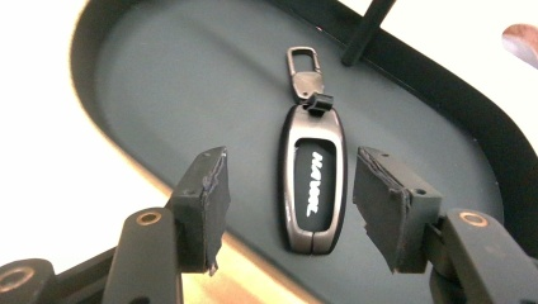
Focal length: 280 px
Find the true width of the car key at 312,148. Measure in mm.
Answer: About 37 millimetres.
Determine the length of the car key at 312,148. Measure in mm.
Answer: About 136 millimetres.
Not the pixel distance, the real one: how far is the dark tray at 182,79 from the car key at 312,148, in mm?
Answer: About 99 millimetres.
